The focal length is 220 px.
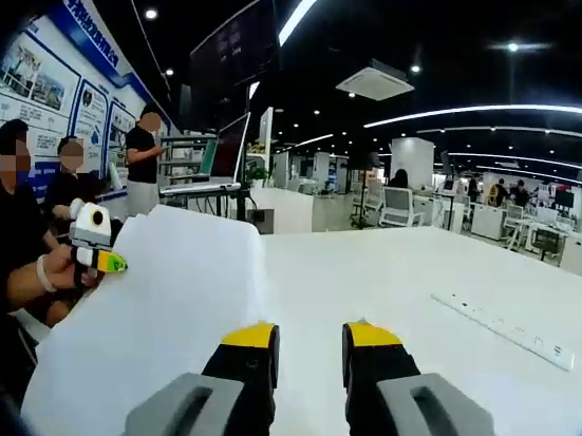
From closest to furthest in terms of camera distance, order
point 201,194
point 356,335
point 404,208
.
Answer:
1. point 356,335
2. point 201,194
3. point 404,208

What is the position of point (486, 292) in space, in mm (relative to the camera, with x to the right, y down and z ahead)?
(367, 141, 281)

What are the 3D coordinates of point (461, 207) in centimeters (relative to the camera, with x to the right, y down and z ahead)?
(308.0, -22.1, 318.4)

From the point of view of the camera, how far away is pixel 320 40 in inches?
87.31

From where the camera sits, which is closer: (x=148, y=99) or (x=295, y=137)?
(x=148, y=99)

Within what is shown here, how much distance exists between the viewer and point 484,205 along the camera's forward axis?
12.013ft

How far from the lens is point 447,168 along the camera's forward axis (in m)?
2.676

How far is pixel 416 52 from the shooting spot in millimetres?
1972

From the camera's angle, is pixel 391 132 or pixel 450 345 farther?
pixel 391 132

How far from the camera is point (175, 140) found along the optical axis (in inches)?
172.61

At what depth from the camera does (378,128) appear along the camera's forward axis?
15.994 feet

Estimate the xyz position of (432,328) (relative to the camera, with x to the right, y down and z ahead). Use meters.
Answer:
(0.183, 0.146, 0.221)

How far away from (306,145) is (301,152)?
216mm

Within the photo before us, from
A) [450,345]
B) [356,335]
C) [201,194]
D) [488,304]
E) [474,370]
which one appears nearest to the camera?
[356,335]

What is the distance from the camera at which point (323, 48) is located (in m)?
2.390

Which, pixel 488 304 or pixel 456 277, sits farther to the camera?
pixel 456 277

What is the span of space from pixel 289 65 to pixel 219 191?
3288 mm

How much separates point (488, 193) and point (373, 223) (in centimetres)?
327.3

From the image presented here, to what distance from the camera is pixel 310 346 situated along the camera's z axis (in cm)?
21.3

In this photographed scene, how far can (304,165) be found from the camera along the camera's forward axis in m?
5.095

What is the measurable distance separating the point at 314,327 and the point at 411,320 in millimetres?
135

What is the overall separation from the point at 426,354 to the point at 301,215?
6.589 ft

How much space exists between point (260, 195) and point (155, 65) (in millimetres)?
3010
